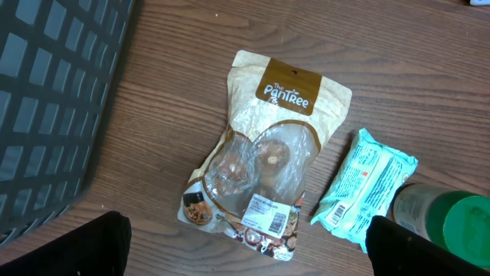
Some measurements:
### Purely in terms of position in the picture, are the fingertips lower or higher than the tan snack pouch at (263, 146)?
In the picture, the fingertips appear lower than the tan snack pouch at (263, 146).

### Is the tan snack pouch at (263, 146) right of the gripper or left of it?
I'm going with right.

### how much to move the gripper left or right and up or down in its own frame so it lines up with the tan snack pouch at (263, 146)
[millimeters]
The gripper should go 21 millimeters to the right and 60 millimeters down.

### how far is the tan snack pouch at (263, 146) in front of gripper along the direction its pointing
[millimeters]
181 millimeters.

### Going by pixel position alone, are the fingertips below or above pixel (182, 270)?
In the photo, the fingertips are above pixel (182, 270).

